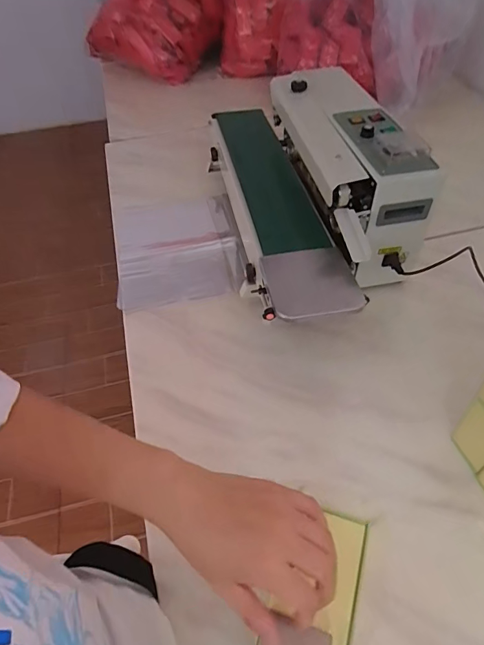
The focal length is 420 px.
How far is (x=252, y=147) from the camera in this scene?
44.81 inches

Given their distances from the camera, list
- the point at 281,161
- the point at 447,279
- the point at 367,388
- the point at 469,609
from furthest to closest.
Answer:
the point at 281,161
the point at 447,279
the point at 367,388
the point at 469,609

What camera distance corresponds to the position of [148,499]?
0.30 m

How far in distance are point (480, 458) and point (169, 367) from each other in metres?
0.54

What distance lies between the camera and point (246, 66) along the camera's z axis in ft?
5.57

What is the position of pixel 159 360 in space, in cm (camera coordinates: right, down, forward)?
(-16.1, 7.4, 81.6)

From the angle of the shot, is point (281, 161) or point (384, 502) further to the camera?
point (281, 161)

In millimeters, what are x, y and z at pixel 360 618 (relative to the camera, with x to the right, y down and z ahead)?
(154, 386, 546)

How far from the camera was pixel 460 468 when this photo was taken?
66.6 cm

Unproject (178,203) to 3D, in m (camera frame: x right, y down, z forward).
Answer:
(-0.178, -0.331, 1.167)

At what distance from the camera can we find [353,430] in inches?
27.38

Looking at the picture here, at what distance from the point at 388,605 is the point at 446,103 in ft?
4.52

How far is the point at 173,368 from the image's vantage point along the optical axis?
0.80m

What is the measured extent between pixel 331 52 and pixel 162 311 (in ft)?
3.45

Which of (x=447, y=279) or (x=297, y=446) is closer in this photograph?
(x=297, y=446)

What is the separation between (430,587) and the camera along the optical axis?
1.815 feet

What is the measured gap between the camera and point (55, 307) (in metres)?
1.80

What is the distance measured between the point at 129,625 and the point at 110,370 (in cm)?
129.1

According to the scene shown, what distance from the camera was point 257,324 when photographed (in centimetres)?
85.1

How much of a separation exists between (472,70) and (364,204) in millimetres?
1140

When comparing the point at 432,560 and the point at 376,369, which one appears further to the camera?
the point at 376,369

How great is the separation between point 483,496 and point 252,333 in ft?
1.54

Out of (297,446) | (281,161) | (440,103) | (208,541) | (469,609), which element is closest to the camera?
(208,541)
